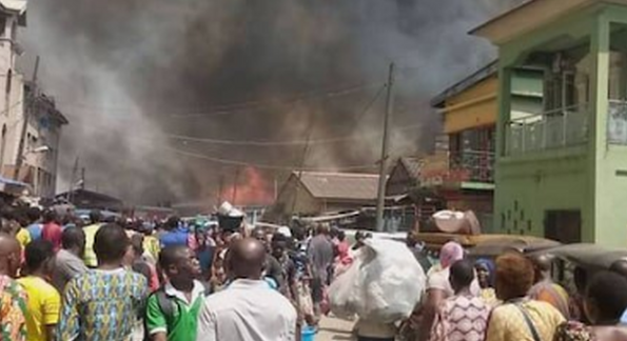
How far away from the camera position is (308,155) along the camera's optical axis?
43242 millimetres

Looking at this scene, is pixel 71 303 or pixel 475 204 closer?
pixel 71 303

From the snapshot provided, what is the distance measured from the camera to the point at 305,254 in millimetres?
11741

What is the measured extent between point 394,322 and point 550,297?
1243 millimetres

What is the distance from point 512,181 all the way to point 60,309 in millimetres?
15110

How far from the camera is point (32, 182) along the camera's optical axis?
42.3 m

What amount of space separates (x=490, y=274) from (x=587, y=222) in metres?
9.52

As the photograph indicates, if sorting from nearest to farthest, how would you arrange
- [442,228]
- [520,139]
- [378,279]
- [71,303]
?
[71,303] → [378,279] → [442,228] → [520,139]

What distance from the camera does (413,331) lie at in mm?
9005

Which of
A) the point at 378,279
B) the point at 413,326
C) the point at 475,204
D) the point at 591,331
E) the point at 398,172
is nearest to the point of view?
the point at 591,331

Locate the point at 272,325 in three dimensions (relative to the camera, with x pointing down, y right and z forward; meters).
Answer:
(0.61, -0.16, 3.33)

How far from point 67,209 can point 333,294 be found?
7373mm

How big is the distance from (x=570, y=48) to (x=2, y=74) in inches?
1023

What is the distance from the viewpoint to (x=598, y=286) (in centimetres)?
310

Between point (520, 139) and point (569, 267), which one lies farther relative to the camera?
point (520, 139)

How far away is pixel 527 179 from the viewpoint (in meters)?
17.2

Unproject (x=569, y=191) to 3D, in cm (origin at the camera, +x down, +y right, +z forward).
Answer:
(38, 472, 1550)

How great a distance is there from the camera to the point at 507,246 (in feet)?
28.5

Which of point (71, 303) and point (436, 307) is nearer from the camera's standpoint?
point (71, 303)

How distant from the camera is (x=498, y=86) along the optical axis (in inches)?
748

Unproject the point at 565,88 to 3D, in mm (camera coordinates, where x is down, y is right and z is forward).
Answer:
(-1697, 5233, 17471)

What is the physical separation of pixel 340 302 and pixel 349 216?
27.1m

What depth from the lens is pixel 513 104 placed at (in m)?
20.0
